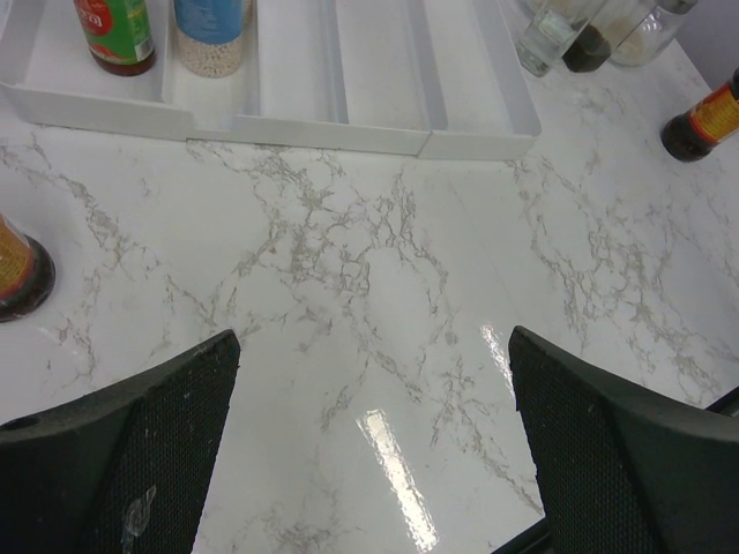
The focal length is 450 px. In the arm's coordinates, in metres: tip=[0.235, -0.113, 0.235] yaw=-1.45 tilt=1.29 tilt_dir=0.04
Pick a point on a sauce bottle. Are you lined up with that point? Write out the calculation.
Sauce bottle: at (27, 266)
Where the gripper would land if lowered vertically: (297, 412)
Error right in the image ≈ -0.185 m
Error up in the image ≈ 0.080 m
Image right, in the arm's axes = (cos(yaw), sin(yaw)) = (cos(-1.45), sin(-1.45)) = (0.121, -0.993)
Image up, in the arm's axes = (-sin(yaw), cos(yaw)) = (0.993, 0.121)
Move = error right × image right + error up × image up = -0.185 × (0.121, -0.993) + 0.080 × (0.993, 0.121) = (0.057, 0.193) m
Target = tip + move = (0.235, -0.113) + (0.057, 0.193) = (0.292, 0.080) m
Length of the move = √(0.057² + 0.193²) = 0.201 m
Lined up (within 0.02 m)? 0.201 ≥ 0.02, so no
